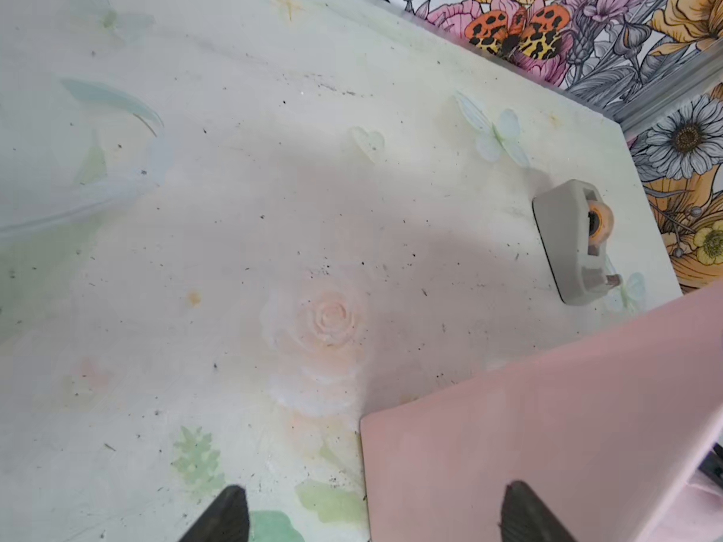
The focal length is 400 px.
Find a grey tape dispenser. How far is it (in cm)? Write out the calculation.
Location: (574, 240)
Edge pixels: (562, 184), (599, 298)
Apparent size = sqrt((599 - 562)**2 + (298 - 184)**2) = 120 px
Actual size ~ 11.8 cm
Depth = focal length * actual size / apparent size = 400 * 11.8 / 120 = 39.3 cm
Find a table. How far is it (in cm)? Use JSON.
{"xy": [132, 308], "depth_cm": 21.5}
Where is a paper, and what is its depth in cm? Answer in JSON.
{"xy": [532, 462], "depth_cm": 14.6}
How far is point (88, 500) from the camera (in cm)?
18.2
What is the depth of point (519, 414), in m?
0.154
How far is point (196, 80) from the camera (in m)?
0.282
